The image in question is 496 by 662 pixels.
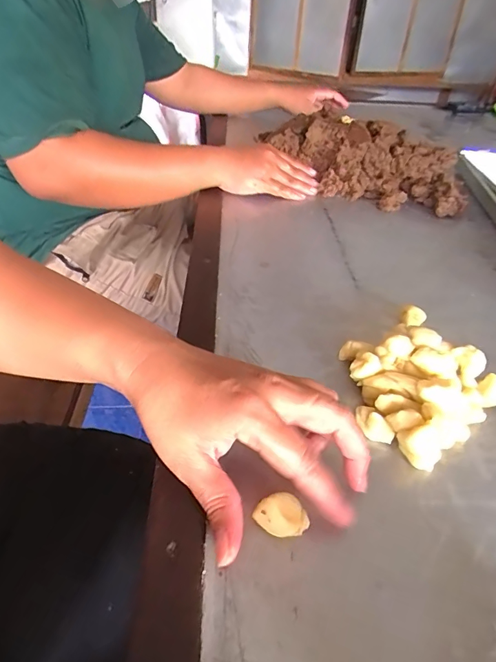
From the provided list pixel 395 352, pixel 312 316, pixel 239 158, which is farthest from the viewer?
pixel 239 158

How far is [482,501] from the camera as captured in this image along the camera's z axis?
11.06 inches

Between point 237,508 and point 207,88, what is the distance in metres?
0.975

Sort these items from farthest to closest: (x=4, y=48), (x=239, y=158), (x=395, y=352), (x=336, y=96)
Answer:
(x=336, y=96) → (x=239, y=158) → (x=4, y=48) → (x=395, y=352)

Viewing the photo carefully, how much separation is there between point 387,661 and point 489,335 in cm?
31.4

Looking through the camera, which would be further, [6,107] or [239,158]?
[239,158]

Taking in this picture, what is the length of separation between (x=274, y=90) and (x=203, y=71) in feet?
0.570

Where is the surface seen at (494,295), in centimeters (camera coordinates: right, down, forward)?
(27.8, -4.0, 47.4)

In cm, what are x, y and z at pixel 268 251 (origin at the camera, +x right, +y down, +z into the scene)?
(2.6, -10.0, 52.9)

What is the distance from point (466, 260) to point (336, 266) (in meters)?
0.179

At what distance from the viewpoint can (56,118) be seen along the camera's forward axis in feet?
1.705

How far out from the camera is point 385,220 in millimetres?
618

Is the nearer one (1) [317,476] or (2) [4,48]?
(1) [317,476]

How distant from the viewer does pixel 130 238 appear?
75.1cm

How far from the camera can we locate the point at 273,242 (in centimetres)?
54.9

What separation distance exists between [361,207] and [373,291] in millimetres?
226

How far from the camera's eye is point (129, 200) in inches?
23.27

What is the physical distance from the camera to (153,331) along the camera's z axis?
0.303 m

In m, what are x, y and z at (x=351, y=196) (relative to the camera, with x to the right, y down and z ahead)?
(0.161, -0.210, 0.655)

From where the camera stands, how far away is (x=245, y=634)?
21.7cm

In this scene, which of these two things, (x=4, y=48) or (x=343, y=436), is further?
(x=4, y=48)

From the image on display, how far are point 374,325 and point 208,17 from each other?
2.478m

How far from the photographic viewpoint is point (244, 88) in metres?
1.048
